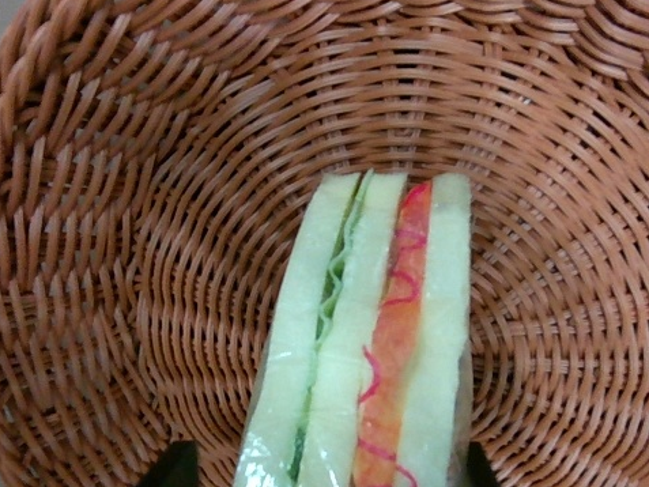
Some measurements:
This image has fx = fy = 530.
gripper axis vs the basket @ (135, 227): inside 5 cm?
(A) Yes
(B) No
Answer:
B
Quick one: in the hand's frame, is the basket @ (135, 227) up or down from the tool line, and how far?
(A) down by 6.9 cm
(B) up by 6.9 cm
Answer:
B
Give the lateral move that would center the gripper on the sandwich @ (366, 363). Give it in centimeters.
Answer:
Right by 1.1 cm
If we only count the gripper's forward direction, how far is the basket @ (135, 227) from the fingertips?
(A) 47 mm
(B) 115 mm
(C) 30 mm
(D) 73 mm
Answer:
A
